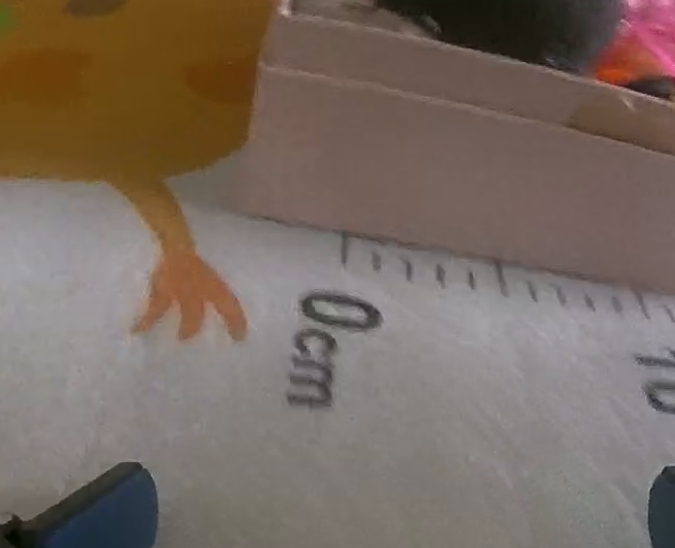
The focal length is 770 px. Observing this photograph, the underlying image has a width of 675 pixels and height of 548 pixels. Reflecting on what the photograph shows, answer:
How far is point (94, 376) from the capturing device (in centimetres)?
17.9

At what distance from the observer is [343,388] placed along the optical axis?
0.192 metres

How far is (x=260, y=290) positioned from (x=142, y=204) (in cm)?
4.9

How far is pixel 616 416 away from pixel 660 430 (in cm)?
1.3

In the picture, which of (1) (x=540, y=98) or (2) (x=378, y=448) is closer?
(2) (x=378, y=448)

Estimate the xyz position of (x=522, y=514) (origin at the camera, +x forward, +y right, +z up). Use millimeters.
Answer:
(169, 42, -55)

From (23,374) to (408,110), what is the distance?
123mm

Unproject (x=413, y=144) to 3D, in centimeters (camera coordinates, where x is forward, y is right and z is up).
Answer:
(21.8, 2.1, 3.7)

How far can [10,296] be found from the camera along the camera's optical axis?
192mm

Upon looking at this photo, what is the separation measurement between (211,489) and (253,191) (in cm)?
9.9

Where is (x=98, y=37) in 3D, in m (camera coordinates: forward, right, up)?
(0.313, -0.104, 0.101)

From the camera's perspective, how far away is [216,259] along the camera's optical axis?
22.0 centimetres

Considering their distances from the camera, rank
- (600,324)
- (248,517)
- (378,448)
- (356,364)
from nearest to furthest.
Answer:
(248,517) < (378,448) < (356,364) < (600,324)

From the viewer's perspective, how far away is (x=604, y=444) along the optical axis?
0.190 meters

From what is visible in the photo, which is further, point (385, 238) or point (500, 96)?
point (385, 238)

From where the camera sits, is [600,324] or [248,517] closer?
[248,517]

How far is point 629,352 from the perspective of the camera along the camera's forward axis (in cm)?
22.0

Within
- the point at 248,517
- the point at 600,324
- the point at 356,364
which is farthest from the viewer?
the point at 600,324

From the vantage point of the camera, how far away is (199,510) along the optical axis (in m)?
0.157

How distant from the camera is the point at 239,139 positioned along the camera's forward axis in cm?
26.9

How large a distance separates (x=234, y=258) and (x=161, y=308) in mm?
29

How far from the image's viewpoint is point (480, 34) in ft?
0.725

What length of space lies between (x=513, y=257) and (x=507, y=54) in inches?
2.50
